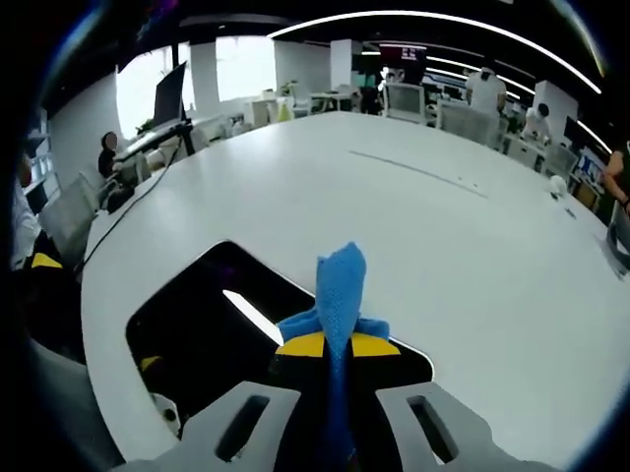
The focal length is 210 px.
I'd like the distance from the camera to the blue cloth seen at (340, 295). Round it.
~11cm

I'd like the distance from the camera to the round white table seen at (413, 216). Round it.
~24cm

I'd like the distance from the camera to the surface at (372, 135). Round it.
~55cm

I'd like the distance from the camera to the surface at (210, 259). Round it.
~19cm

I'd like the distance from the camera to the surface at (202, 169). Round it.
~40cm

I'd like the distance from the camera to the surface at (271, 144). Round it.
~50cm

